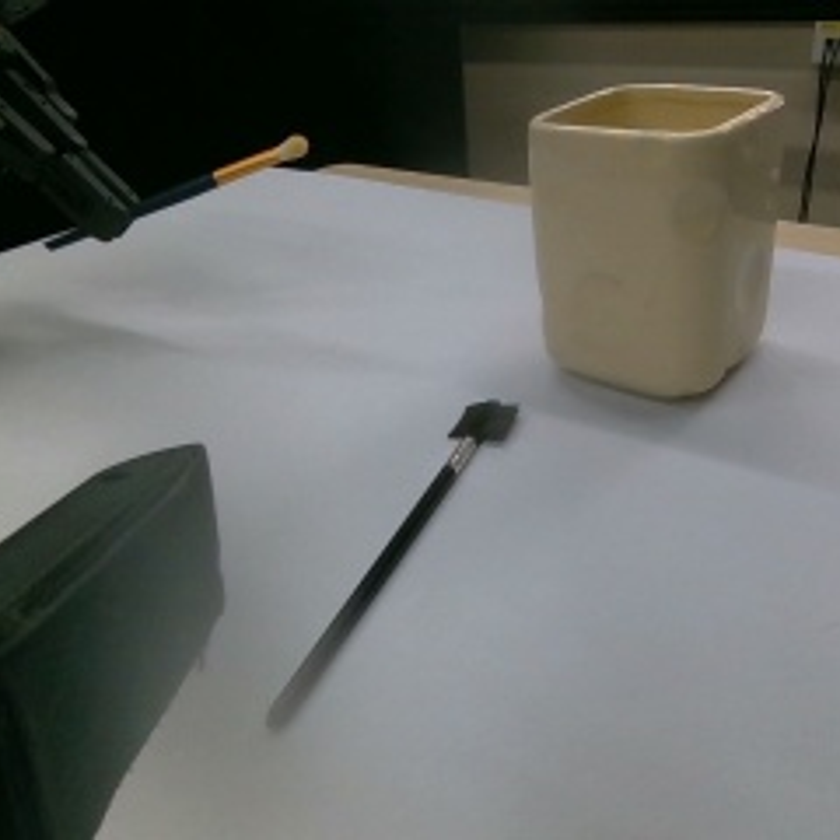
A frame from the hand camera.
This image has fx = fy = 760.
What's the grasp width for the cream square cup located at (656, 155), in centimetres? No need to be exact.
It measures about 10 centimetres.
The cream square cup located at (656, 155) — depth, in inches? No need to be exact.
Somewhere near 10 inches.
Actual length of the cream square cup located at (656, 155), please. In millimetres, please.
It's about 137 millimetres long.
